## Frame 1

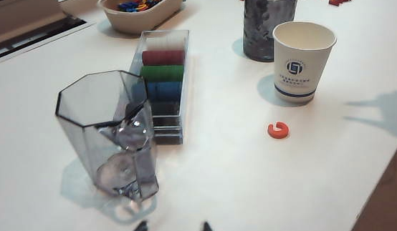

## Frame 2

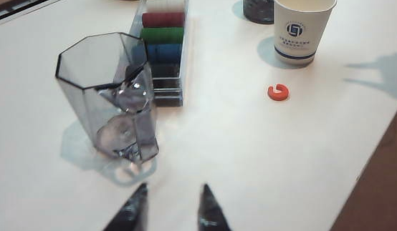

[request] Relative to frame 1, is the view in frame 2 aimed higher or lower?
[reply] lower
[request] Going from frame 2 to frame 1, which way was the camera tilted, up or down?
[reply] up
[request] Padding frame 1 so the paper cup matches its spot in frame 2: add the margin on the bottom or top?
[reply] bottom
